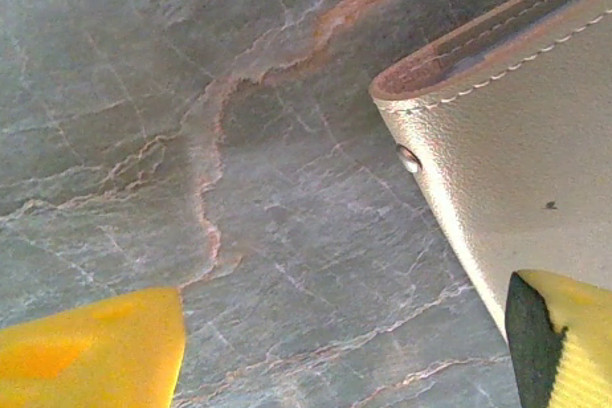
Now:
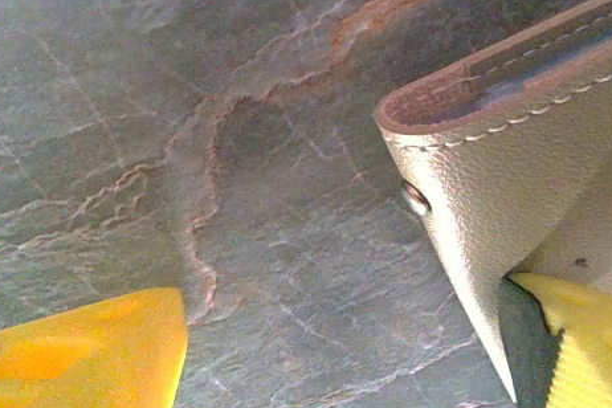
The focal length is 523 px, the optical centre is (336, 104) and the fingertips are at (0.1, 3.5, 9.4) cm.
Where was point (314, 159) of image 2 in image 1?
[301, 131]
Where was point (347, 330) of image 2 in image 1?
[332, 288]
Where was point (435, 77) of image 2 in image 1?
[411, 57]
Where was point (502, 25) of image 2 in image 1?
[449, 20]
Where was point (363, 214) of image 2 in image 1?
[342, 181]
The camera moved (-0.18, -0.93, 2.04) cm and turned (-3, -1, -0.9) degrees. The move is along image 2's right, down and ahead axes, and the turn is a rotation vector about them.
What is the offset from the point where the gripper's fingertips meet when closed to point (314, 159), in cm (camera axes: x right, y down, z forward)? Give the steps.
Match in image 1: (301, 131)
Lens distortion: small
Without the rotation = (301, 131) rotated by (3, 1, 0.9) degrees = (310, 103)
Parallax in y = 103 - 159 = -56 px
Pixels from centre = 103 - 104 = -1 px
Depth = (focal length * move down - pixels from centre * move ahead) / parallax = (523 * (-0.93) - (-1) * 2.04) / (-56) = (-486.39 - (-2.04)) / (-56) = -484.35 / (-56) = 8.6 cm
Right of the camera = (x - centre x) * depth / focal length = (314 - 336) * 8.6 / 523 = -0.4 cm
Down from the camera = (y - centre y) * depth / focal length = (159 - 104) * 8.6 / 523 = 0.9 cm
Offset = (right, down, depth) - fingertips = (-0.4, 0.9, 8.6) - (0.1, 3.5, 9.4) = (-0.5, -2.6, -0.8) cm
Would closing now pinch that exact spot? no
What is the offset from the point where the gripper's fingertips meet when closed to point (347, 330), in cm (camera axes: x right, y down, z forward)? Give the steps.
Match in image 1: (332, 288)
Lens distortion: small
Without the rotation = (332, 288) rotated by (3, 1, 0.9) degrees = (338, 258)
Parallax in y = 258 - 330 = -72 px
Pixels from centre = 258 - 104 = 154 px
Depth = (focal length * move down - pixels from centre * move ahead) / parallax = (523 * (-0.93) - 154 * 2.04) / (-72) = (-486.39 - 314.16) / (-72) = -800.55 / (-72) = 11.1 cm
Right of the camera = (x - centre x) * depth / focal length = (347 - 336) * 11.1 / 523 = 0.2 cm
Down from the camera = (y - centre y) * depth / focal length = (330 - 104) * 11.1 / 523 = 4.8 cm
Offset = (right, down, depth) - fingertips = (0.2, 4.8, 11.1) - (0.1, 3.5, 9.4) = (0.1, 1.3, 1.7) cm
Would closing now pinch that exact spot? no
